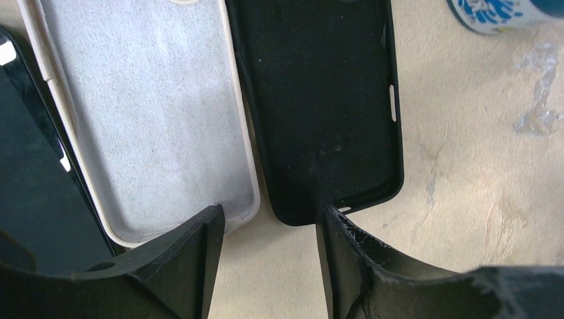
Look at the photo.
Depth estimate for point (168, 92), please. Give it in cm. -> Looks like 13.0 cm.
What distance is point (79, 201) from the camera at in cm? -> Estimated at 13.1 cm.
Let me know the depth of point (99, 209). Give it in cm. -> Roughly 13.3 cm from the viewpoint.
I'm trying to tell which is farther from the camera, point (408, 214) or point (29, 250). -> That's point (408, 214).
